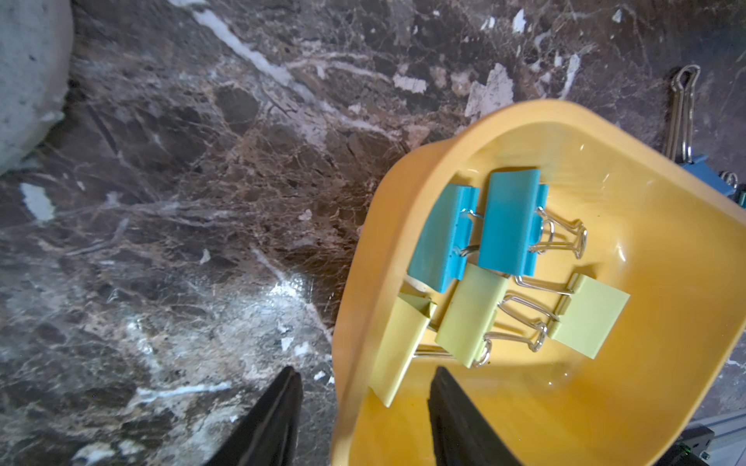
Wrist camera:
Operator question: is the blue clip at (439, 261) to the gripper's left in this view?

nope

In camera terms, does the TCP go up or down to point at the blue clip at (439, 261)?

Go up to aim at the blue clip at (439, 261).

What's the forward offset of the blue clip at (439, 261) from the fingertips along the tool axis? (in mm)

About 48 mm along the axis.

